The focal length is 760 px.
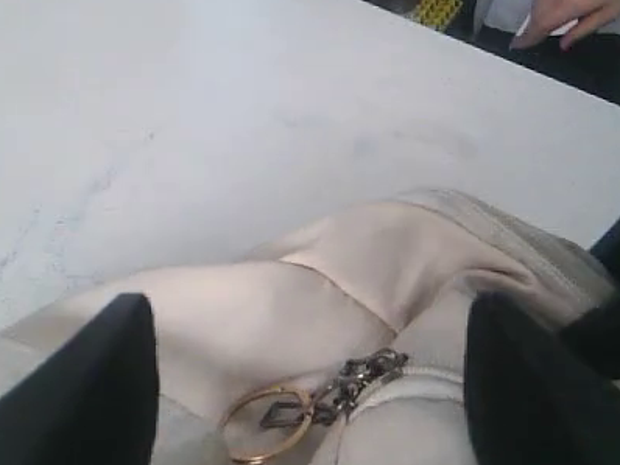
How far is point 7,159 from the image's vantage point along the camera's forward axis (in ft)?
1.315

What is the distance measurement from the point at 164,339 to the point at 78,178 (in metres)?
0.168

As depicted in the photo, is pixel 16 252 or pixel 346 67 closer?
pixel 16 252

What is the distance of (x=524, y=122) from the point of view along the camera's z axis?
499mm

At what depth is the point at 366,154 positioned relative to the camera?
0.446 meters

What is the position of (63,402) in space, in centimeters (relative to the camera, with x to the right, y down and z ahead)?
(-2.7, 1.8, 8.7)

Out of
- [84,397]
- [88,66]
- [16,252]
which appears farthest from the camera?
[88,66]

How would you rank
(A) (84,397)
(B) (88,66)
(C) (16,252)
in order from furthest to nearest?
(B) (88,66) > (C) (16,252) > (A) (84,397)

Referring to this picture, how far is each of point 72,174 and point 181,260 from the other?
0.279 ft

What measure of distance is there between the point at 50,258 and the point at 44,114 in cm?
12.0

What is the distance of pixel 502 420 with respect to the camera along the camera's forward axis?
0.105 meters

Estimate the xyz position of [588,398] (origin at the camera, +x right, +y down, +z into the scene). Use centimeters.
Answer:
(3.1, 1.8, 8.8)

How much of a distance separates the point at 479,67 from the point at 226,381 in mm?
369

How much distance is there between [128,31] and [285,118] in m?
0.143

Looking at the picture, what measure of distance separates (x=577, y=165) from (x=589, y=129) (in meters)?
0.049

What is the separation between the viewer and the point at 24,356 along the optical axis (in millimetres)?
223

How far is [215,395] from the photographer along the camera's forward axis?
0.841 ft

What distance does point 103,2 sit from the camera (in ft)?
1.803

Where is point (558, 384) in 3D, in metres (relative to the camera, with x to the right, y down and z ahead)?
(0.028, 0.017, 0.091)

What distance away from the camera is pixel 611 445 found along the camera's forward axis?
0.079 meters

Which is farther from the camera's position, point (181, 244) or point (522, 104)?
point (522, 104)

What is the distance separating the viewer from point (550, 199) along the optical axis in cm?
43.8

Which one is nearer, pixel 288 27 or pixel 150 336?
pixel 150 336
